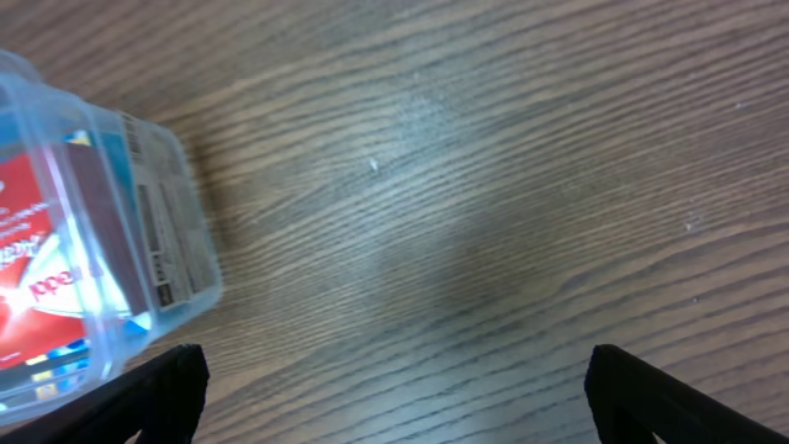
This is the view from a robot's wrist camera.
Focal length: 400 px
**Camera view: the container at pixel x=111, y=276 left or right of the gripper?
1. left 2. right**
1.

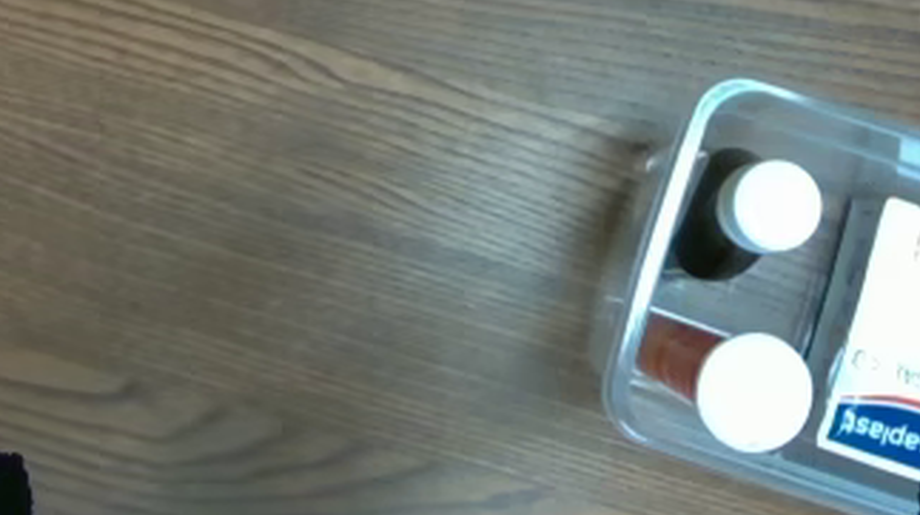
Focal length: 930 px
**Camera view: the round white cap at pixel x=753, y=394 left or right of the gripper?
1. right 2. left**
1.

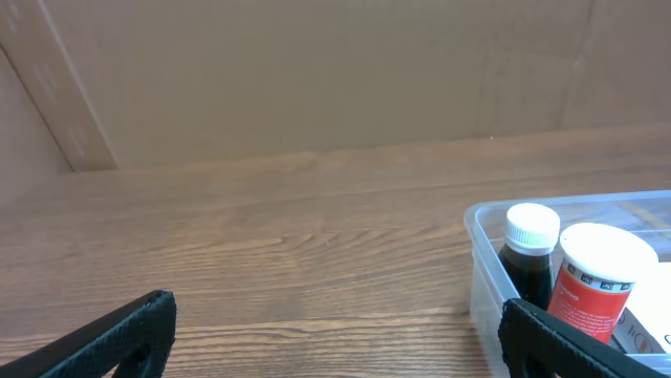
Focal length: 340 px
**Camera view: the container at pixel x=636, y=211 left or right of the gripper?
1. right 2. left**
1.

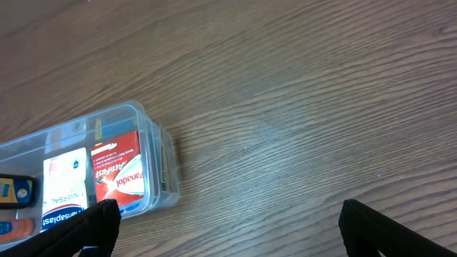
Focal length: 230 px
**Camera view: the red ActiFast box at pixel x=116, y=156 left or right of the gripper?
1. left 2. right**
1.

